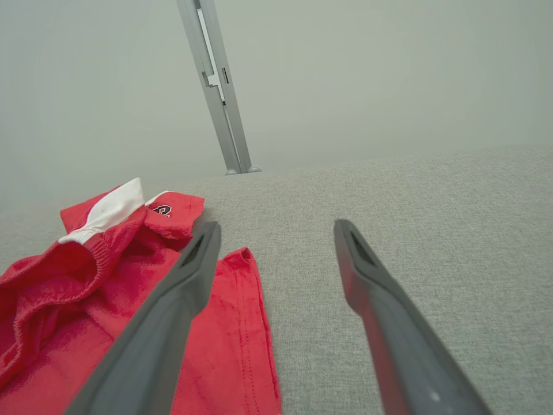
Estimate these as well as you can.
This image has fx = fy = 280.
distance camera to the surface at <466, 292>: 8 inches.
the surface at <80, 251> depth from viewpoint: 9 inches.
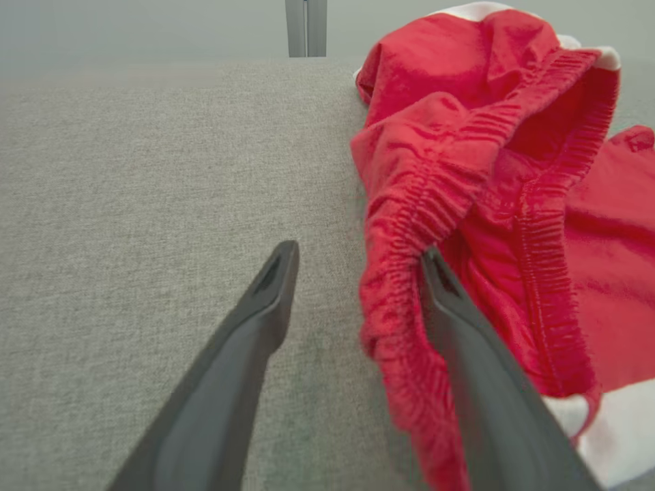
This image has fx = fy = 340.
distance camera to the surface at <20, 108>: 10 inches.
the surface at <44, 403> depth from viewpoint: 5 inches.
